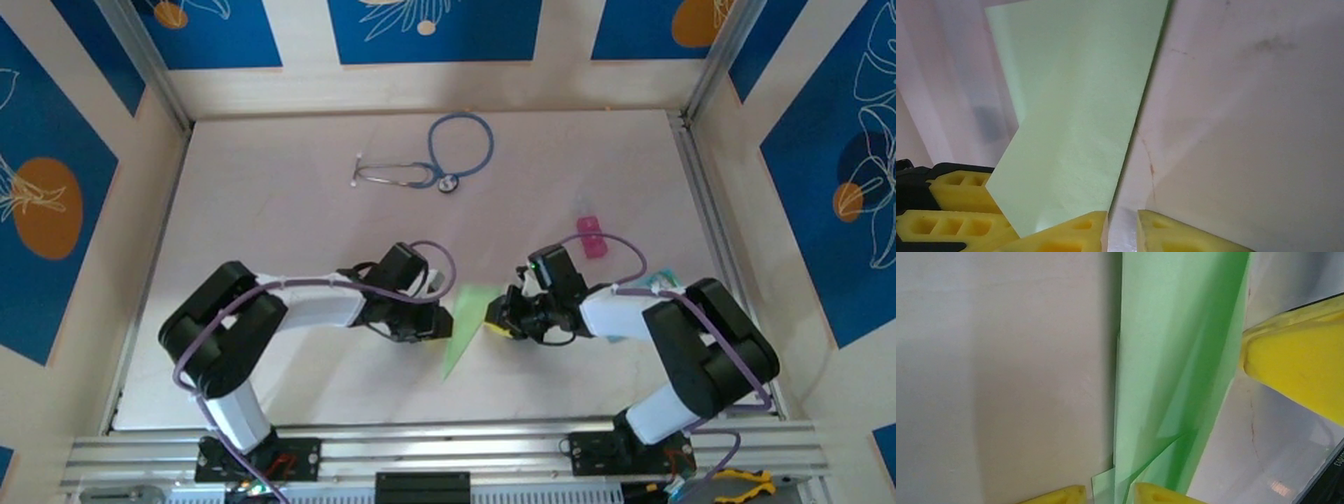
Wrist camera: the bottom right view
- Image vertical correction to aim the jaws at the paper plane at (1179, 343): Up
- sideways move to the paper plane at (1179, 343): 0.9 inches right
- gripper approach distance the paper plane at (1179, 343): 1.0 inches
